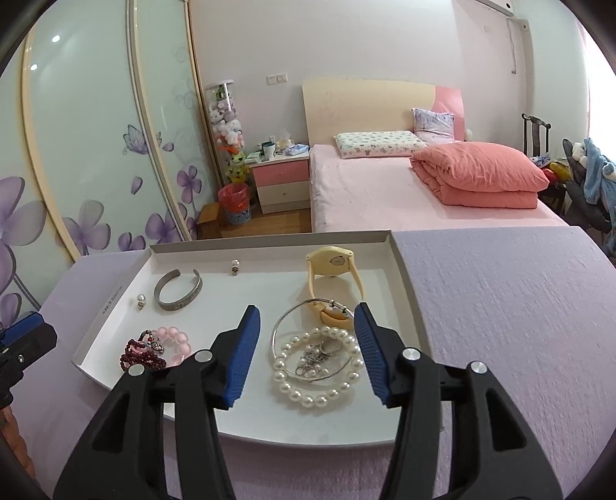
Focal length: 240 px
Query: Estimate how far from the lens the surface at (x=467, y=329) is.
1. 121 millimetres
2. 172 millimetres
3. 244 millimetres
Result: 2
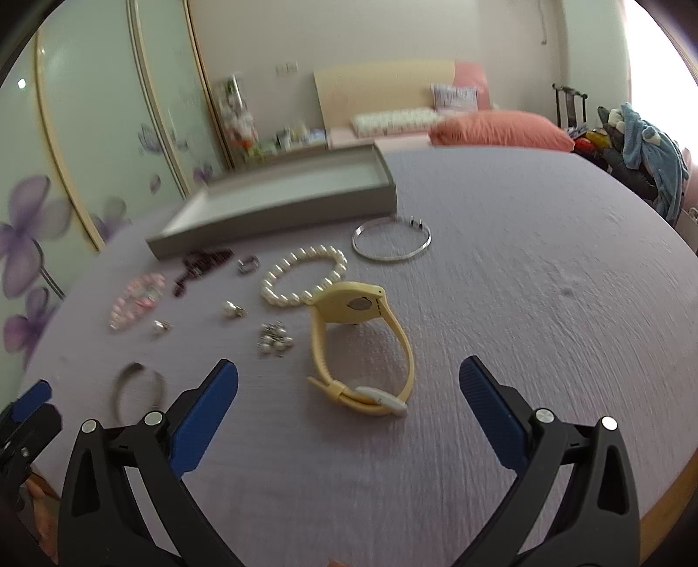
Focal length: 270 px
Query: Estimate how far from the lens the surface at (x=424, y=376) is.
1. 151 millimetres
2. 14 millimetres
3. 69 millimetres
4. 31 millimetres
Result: 1
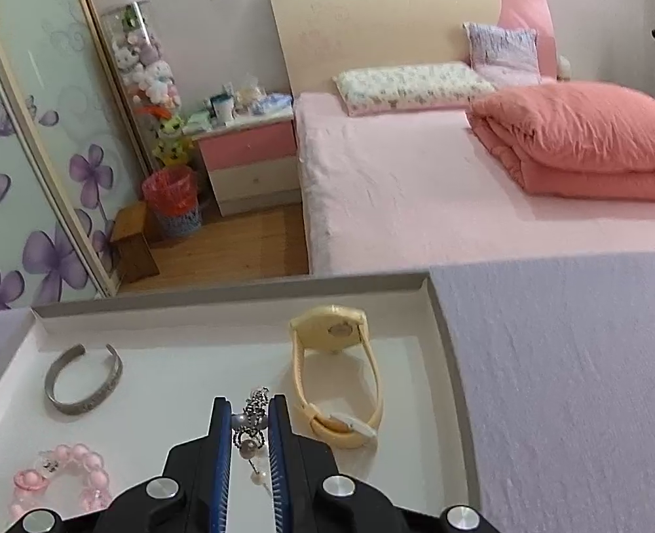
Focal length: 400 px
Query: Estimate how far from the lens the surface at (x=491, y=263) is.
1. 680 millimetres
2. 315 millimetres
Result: 2
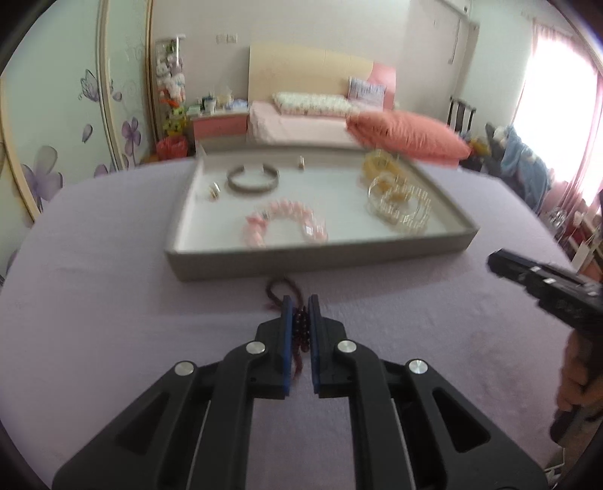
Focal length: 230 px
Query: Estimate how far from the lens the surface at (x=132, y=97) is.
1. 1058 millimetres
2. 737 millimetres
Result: 1
